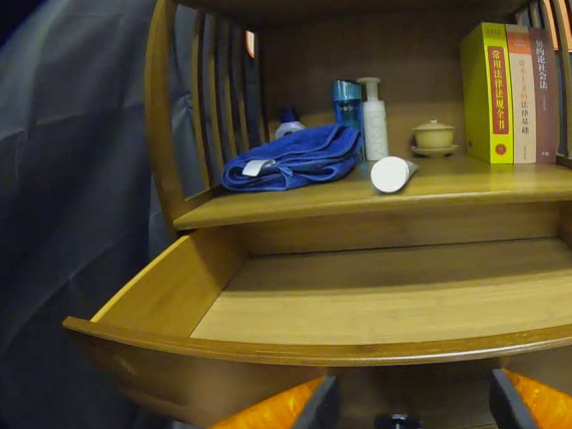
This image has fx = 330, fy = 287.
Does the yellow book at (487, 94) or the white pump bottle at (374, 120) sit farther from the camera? The white pump bottle.
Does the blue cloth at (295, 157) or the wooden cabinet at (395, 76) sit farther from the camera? The wooden cabinet.
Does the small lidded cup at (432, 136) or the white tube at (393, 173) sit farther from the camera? The small lidded cup.
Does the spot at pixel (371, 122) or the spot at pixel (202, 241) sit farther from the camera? The spot at pixel (371, 122).
